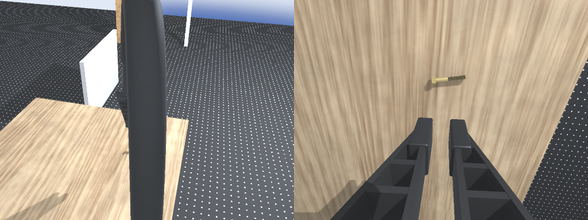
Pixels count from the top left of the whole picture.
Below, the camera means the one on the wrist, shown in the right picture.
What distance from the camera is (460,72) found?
0.201m

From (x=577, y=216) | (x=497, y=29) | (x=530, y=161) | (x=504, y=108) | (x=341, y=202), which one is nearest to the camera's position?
(x=497, y=29)

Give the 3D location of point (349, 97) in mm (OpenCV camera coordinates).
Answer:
(-132, -19, 226)

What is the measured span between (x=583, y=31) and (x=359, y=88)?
284 mm

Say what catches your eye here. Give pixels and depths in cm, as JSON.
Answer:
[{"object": "bolt", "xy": [446, 79], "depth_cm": 19.9}]

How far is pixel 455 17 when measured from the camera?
177 mm

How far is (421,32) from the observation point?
0.186 m

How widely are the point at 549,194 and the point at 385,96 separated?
5.577ft

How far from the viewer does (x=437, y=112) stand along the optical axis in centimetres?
22.7

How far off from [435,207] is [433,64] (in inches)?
10.91

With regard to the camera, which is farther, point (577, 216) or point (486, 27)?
point (577, 216)

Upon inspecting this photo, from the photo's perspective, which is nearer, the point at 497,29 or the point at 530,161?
the point at 497,29

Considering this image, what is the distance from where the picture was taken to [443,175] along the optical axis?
27.6cm

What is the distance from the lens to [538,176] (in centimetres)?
127.6

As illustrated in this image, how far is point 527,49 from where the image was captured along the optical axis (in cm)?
18.6

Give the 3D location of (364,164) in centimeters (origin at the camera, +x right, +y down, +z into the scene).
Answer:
(-13.6, 9.7, 27.7)

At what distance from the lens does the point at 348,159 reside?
10.83 inches

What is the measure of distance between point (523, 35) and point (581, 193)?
1775 millimetres
